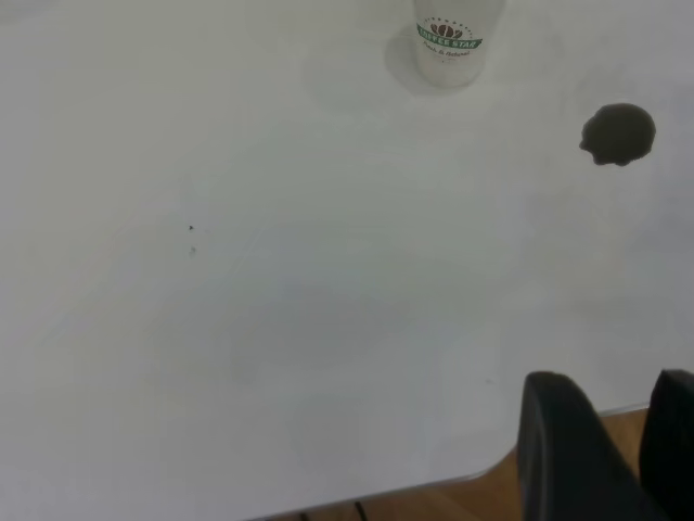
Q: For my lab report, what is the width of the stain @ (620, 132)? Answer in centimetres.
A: 6.0 cm.
